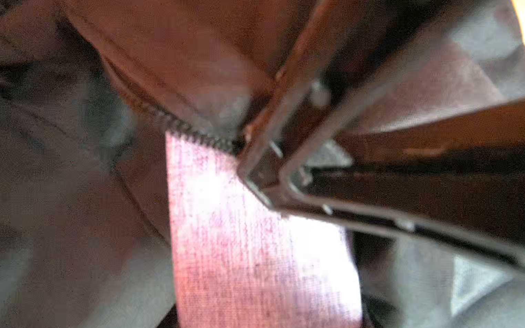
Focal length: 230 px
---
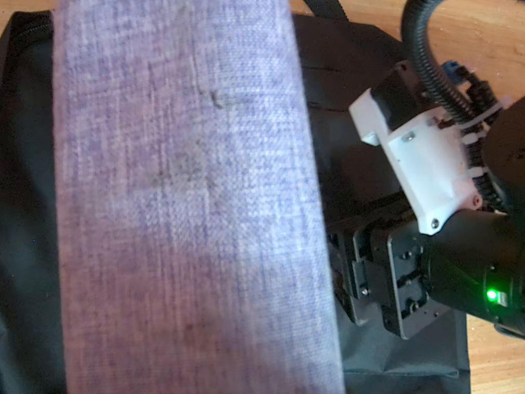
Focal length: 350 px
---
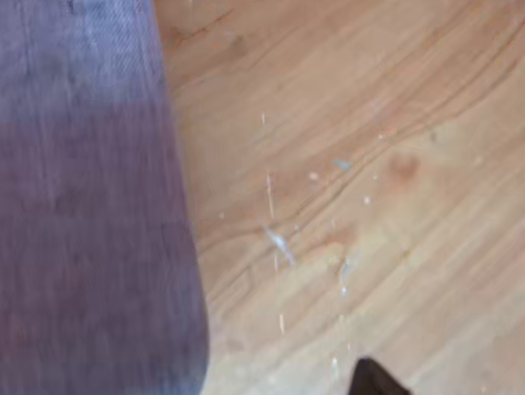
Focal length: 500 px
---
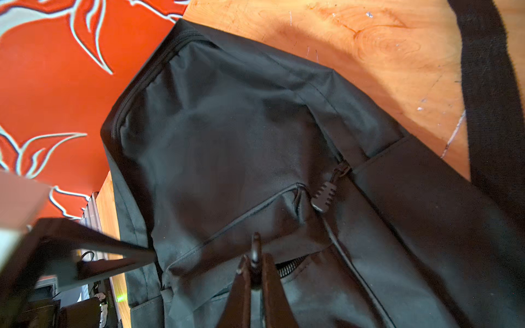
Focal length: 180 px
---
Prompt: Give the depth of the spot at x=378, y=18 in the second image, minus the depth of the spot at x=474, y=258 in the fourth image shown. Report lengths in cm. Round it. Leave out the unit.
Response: 29

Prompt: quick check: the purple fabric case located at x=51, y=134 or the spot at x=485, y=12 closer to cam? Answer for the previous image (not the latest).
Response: purple fabric case located at x=51, y=134

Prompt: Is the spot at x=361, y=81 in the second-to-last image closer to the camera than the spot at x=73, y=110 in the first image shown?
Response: Nope.

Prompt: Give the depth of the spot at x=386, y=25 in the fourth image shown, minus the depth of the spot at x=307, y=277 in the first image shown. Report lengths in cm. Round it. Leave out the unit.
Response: 12

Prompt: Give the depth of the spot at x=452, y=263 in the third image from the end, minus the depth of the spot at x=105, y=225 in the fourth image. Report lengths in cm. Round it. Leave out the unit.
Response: -24

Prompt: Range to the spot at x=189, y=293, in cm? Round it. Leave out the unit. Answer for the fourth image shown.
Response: 19

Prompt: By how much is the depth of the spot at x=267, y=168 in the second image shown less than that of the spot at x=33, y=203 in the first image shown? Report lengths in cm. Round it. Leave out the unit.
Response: 6

